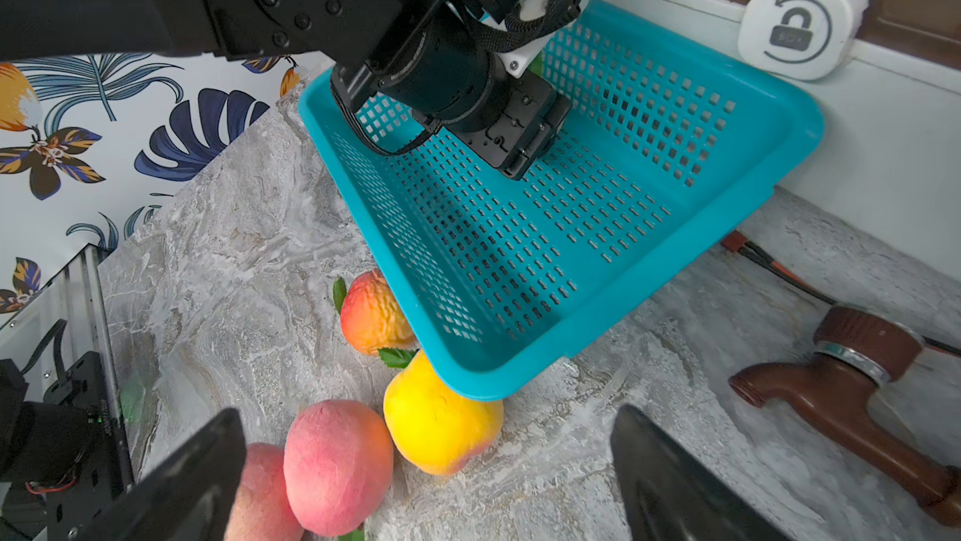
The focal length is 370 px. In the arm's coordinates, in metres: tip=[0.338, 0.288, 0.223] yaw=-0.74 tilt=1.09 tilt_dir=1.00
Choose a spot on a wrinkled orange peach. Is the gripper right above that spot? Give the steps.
Wrinkled orange peach: at (376, 326)
Going straight down, the gripper lands at: (522, 469)
Error right in the picture ≈ -0.096 m
Error up in the picture ≈ 0.086 m
Picture right, in the arm's axes = (cos(yaw), sin(yaw)) = (cos(-0.74), sin(-0.74)) = (0.738, -0.674)
Picture up, in the arm's axes = (-sin(yaw), cos(yaw)) = (0.674, 0.738)
Move = error right · picture right + error up · picture up = -0.096 · (0.738, -0.674) + 0.086 · (0.674, 0.738) = (-0.013, 0.128) m
Goal = tip + move = (0.338, 0.288) + (-0.013, 0.128) = (0.325, 0.416) m
Length of the move = √((-0.013)² + 0.128²) = 0.129 m
Lined up (within 0.02 m)? 0.129 ≥ 0.02, so no
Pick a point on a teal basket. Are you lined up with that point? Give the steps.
Teal basket: at (516, 266)
Going straight down, the gripper lands at: (522, 469)
Error right in the picture ≈ 0.014 m
Error up in the picture ≈ 0.142 m
Picture right, in the arm's axes = (cos(yaw), sin(yaw)) = (cos(-0.74), sin(-0.74)) = (0.738, -0.674)
Picture up, in the arm's axes = (-sin(yaw), cos(yaw)) = (0.674, 0.738)
Move = error right · picture right + error up · picture up = 0.014 · (0.738, -0.674) + 0.142 · (0.674, 0.738) = (0.106, 0.095) m
Goal = tip + move = (0.338, 0.288) + (0.106, 0.095) = (0.444, 0.383) m
Length of the move = √(0.106² + 0.095²) = 0.142 m
Lined up (within 0.02 m)? 0.142 ≥ 0.02, so no
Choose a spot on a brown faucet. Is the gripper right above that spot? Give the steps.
Brown faucet: at (865, 349)
Going straight down, the gripper lands at: (522, 469)
Error right in the picture ≈ 0.198 m
Error up in the picture ≈ 0.050 m
Picture right, in the arm's axes = (cos(yaw), sin(yaw)) = (cos(-0.74), sin(-0.74)) = (0.738, -0.674)
Picture up, in the arm's axes = (-sin(yaw), cos(yaw)) = (0.674, 0.738)
Move = error right · picture right + error up · picture up = 0.198 · (0.738, -0.674) + 0.050 · (0.674, 0.738) = (0.180, -0.097) m
Goal = tip + move = (0.338, 0.288) + (0.180, -0.097) = (0.518, 0.191) m
Length of the move = √(0.180² + (-0.097)²) = 0.204 m
Lined up (within 0.02 m)? 0.204 ≥ 0.02, so no
